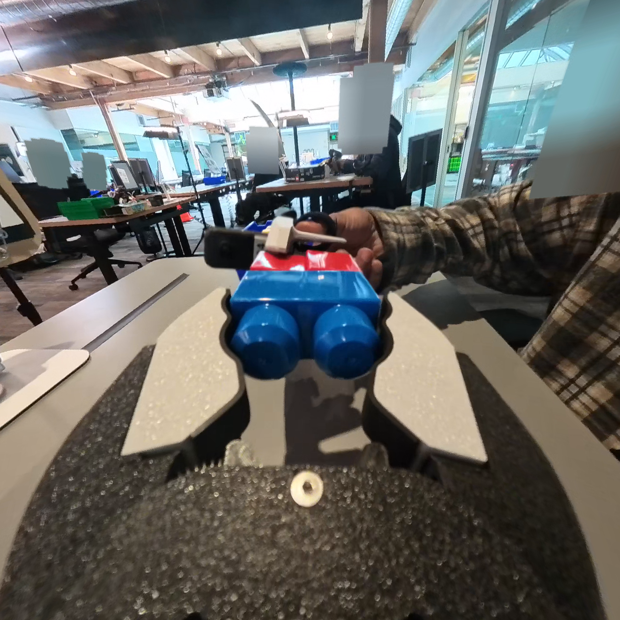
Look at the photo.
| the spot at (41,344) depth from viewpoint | 41.4cm |
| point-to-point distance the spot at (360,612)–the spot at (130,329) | 50.2cm |
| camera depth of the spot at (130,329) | 43.5cm |
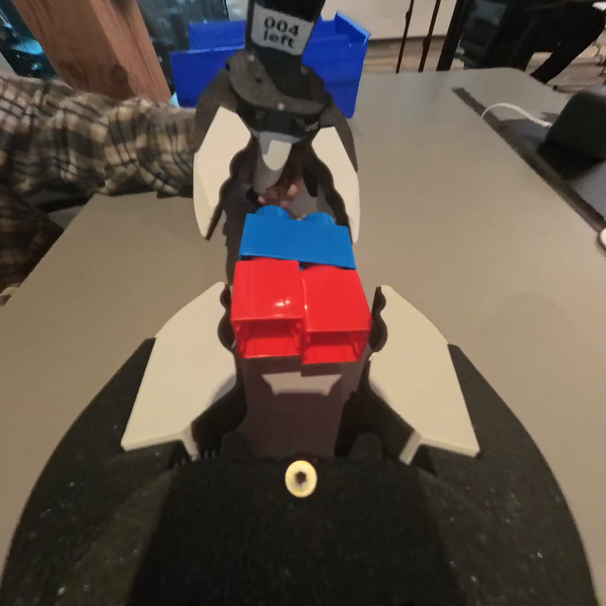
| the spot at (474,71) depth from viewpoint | 56.7cm |
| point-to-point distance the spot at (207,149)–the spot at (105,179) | 24.6cm |
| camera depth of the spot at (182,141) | 28.6cm |
